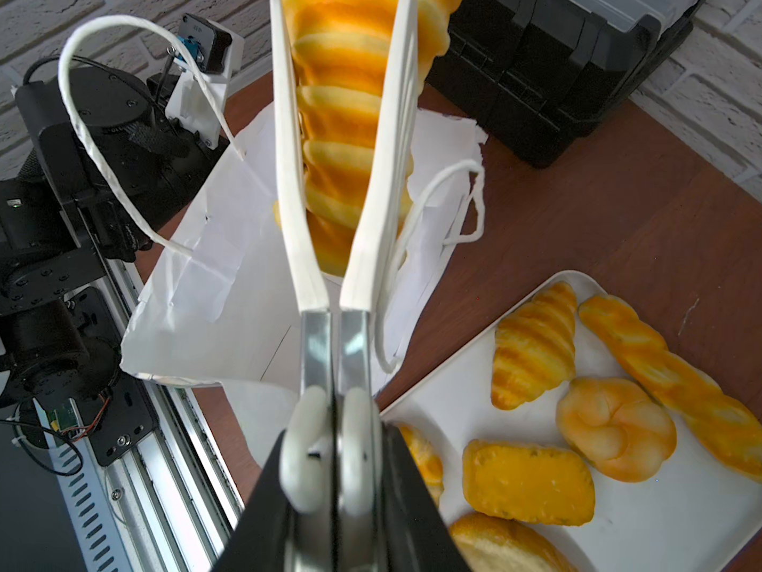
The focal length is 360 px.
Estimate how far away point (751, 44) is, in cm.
38.4
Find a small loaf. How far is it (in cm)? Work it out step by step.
Pixel: (532, 484)
Endpoints: (463, 477), (594, 488)
Size in the image = √((594 − 463)² + (488 − 477)²) = 131 px
Real size ≈ 11.4 cm
Distance from the camera = focal length × real size / size in the image = 360 × 11.4 / 131 = 31.3 cm
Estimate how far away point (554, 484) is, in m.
0.33
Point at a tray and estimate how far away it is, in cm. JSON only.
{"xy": [678, 522], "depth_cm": 34.8}
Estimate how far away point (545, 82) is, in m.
0.39
